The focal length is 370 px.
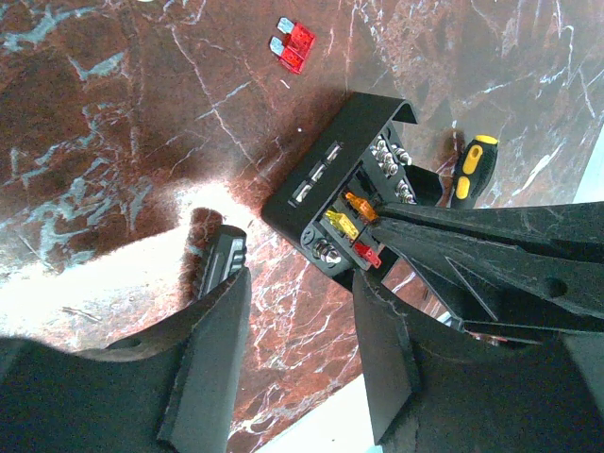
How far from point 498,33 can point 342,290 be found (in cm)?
21.5

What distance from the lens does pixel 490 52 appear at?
10.43 inches

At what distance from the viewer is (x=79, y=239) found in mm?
136

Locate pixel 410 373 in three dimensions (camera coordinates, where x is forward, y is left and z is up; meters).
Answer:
(0.067, -0.019, -0.026)

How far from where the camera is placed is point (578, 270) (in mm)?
141

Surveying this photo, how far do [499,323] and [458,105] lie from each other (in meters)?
0.162

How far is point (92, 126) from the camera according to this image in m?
0.125

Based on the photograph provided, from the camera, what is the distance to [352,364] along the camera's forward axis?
1.034ft

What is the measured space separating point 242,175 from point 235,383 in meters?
0.091

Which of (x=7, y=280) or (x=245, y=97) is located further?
(x=245, y=97)

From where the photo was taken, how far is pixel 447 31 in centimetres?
22.5

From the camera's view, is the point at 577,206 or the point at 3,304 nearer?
the point at 3,304

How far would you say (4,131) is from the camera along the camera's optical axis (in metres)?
0.110

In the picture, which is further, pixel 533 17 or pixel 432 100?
pixel 533 17

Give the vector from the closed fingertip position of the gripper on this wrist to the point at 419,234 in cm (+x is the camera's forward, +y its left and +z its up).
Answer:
(1.8, -5.9, 1.5)

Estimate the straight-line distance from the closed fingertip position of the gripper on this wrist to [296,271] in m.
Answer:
0.071

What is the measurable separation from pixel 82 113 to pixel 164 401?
0.103 meters

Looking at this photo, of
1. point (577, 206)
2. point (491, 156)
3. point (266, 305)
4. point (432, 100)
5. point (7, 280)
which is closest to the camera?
point (7, 280)

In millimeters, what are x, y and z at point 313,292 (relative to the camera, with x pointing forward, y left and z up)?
(240, -7, -42)

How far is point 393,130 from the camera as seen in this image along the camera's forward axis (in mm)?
192

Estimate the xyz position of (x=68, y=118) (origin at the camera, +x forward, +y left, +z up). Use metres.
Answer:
(0.119, 0.077, 0.036)

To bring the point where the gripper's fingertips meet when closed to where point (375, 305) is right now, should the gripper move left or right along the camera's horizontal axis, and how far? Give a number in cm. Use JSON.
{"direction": "right", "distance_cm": 2.6}

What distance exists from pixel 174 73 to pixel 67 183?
0.178 feet

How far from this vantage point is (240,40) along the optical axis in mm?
145

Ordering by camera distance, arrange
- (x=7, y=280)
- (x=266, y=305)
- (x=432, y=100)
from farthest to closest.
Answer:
(x=432, y=100)
(x=266, y=305)
(x=7, y=280)

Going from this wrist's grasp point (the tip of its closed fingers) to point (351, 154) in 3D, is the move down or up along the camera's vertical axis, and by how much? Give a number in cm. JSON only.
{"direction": "up", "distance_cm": 5.2}

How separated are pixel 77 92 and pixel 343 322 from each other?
8.77 inches
